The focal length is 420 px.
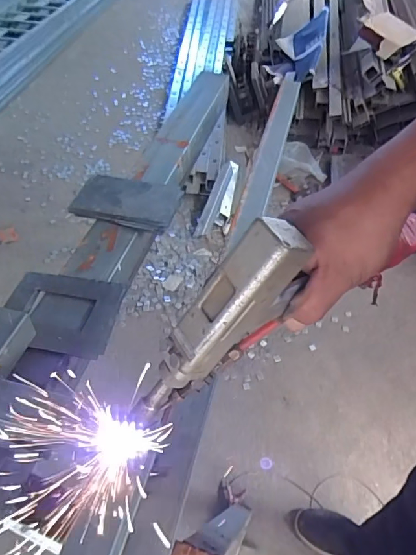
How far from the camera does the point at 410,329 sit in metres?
1.517

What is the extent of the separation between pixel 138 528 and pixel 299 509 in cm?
92.7

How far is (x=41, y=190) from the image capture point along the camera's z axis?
204.1 cm

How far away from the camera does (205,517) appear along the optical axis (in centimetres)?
114.2

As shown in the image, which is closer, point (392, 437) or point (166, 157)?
point (166, 157)

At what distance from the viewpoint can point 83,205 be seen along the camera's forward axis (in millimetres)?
688

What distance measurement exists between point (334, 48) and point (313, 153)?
2.020 feet

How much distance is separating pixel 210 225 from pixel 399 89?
1.208 metres

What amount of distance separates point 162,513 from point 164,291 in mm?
1264

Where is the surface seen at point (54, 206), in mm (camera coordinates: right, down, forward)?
(-701, -325, 1934)

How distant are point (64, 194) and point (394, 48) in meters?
1.760

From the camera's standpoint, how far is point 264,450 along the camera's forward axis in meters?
1.225

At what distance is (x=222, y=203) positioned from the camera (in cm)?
189.2

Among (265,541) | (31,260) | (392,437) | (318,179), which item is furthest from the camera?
(318,179)

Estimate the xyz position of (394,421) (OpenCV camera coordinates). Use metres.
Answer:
(0.597, 0.459, 1.351)

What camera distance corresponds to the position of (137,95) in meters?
2.577

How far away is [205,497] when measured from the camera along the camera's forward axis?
1167 millimetres

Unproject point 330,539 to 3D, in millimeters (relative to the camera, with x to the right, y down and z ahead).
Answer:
(305, 649, 1049)

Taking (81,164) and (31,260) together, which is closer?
(31,260)

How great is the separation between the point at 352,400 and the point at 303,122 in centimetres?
149.1

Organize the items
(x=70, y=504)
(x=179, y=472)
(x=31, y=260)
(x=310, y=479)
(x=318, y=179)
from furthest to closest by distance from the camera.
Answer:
(x=318, y=179) → (x=31, y=260) → (x=310, y=479) → (x=179, y=472) → (x=70, y=504)

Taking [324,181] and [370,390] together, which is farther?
[324,181]

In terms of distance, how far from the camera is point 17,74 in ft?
8.014
